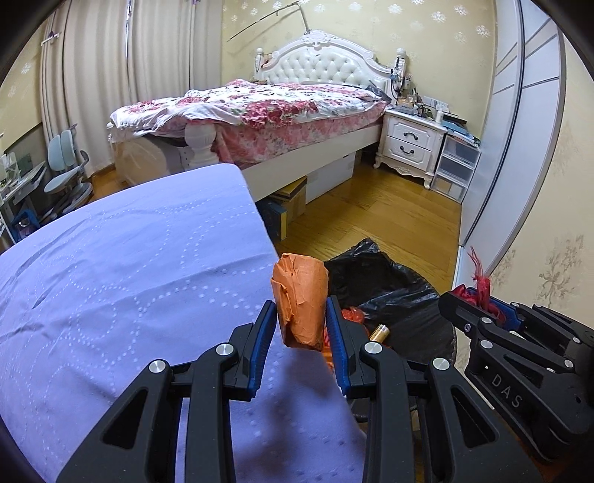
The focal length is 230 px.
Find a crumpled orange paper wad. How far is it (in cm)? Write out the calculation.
Position in the image: (300, 303)
Endpoints: (275, 301), (325, 303)
Apparent span = √((325 − 275)² + (303 − 301)²) = 50 px
Real span ≈ 2.6 cm
Depth = focal length × real span ÷ apparent span = 230 × 2.6 ÷ 50 = 12.0 cm
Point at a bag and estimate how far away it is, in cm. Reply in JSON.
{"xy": [390, 290], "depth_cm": 38.5}
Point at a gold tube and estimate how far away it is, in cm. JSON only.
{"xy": [379, 331], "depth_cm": 34.4}
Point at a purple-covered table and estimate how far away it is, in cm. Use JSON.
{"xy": [130, 282], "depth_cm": 17.3}
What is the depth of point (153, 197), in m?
0.28
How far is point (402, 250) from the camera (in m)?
1.10
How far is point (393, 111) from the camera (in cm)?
148.9
